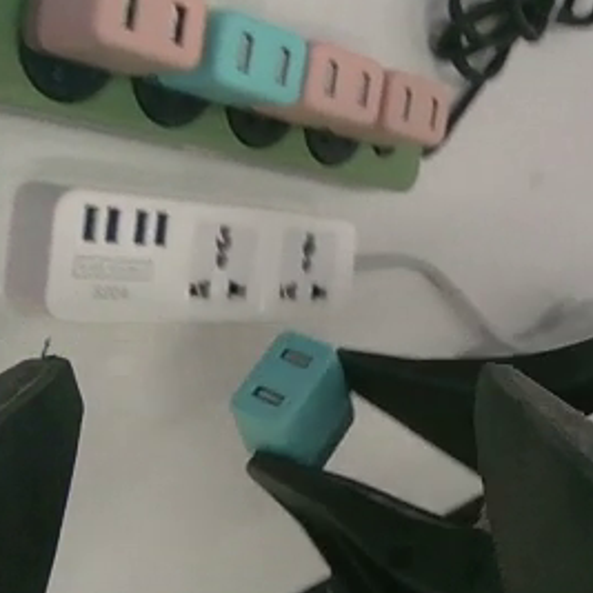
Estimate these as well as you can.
Horizontal direction for moving the white USB socket block at (96, 254) to the teal plug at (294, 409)? (left/right)
A. left
B. right
B
Please say whether the white USB socket block at (96, 254) is too wide for gripper fingers that open to 0.03 m.
A. No
B. Yes
B
Considering only the image's vertical axis, to reach the white USB socket block at (96, 254), which way does the teal plug need to move?
A. down
B. up
B
